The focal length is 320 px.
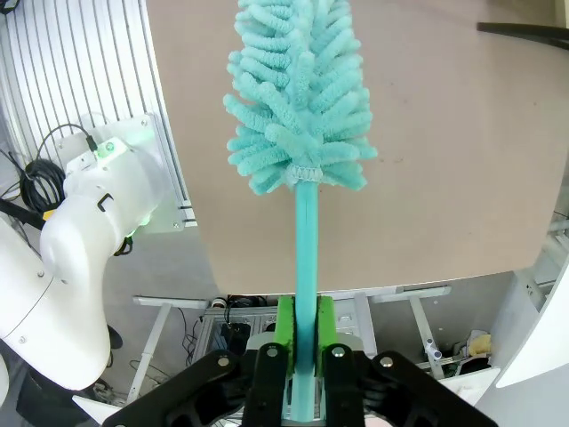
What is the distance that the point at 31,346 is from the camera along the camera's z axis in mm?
250

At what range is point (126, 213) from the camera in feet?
1.512

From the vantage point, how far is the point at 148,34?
433 millimetres

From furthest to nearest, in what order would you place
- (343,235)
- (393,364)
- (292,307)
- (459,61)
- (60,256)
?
(343,235) → (60,256) → (459,61) → (292,307) → (393,364)

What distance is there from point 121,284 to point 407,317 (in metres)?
1.753

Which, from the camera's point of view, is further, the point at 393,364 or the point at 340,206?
the point at 340,206

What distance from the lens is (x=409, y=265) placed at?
481 millimetres

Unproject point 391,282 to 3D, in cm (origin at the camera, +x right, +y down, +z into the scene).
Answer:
(17.7, 10.2, 49.9)

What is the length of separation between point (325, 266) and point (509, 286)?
6.268ft

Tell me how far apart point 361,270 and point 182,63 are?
38.9cm

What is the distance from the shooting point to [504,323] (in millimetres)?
1819

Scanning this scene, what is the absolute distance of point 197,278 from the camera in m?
1.733

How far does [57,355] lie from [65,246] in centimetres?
14.3

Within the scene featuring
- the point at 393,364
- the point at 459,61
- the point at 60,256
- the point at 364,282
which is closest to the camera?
the point at 393,364

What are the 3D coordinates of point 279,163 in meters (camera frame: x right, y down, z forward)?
(-0.002, -0.025, 0.138)

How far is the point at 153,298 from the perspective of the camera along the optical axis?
6.043 ft

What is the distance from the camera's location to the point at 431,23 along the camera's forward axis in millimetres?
295

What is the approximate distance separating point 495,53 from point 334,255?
0.367m

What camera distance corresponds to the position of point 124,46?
441 millimetres

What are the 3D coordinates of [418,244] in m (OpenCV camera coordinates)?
(0.205, 0.036, 0.457)

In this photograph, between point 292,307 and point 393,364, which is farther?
point 292,307

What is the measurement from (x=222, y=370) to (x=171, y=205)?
0.541 meters

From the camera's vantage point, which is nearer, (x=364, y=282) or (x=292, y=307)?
(x=292, y=307)
